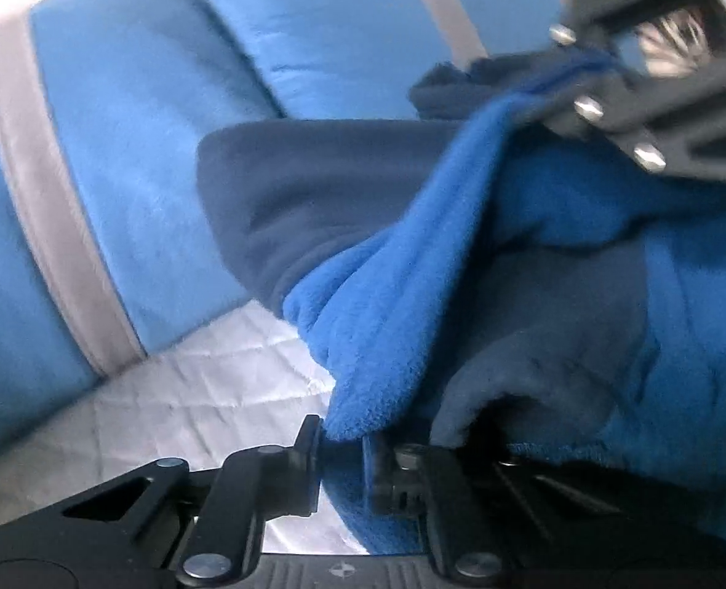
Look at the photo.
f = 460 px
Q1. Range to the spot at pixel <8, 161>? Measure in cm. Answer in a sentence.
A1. I'd say 21.0 centimeters.

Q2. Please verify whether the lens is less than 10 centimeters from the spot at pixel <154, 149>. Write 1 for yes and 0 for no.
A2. 0

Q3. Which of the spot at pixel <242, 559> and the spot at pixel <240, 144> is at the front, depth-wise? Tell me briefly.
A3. Should be the spot at pixel <242, 559>.

